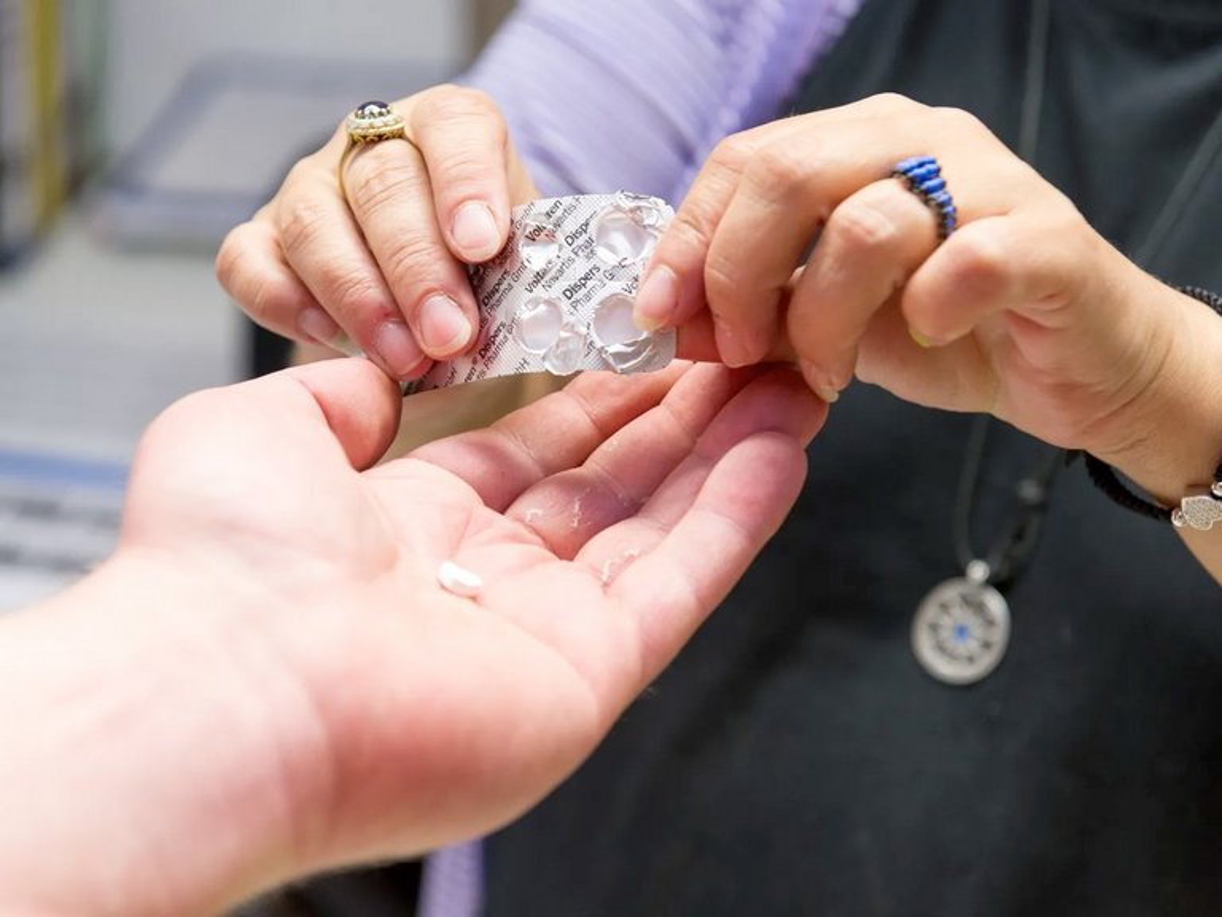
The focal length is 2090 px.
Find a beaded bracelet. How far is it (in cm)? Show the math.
Location: (1190, 503)
Opposite edges: (1159, 519), (1197, 287)
Span in the image = √((1197 - 1159)² + (519 - 287)²) = 235 px
Real span ≈ 5.2 cm
Distance from the camera = focal length · real span / span in the image = 2090 · 5.2 / 235 = 46.2 cm
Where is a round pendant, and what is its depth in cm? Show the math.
Location: (961, 631)
Opposite edges: (941, 680), (980, 581)
Span in the image = √((980 - 941)² + (680 - 581)²) = 106 px
Real span ≈ 2.7 cm
Distance from the camera = focal length · real span / span in the image = 2090 · 2.7 / 106 = 53.2 cm
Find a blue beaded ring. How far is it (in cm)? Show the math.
Location: (930, 190)
Opposite edges: (909, 158), (953, 231)
Span in the image = √((953 - 909)² + (231 - 158)²) = 85 px
Real span ≈ 1.7 cm
Distance from the camera = focal length · real span / span in the image = 2090 · 1.7 / 85 = 41.8 cm
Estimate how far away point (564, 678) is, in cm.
39.8
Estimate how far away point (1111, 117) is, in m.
0.524
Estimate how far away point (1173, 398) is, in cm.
43.7
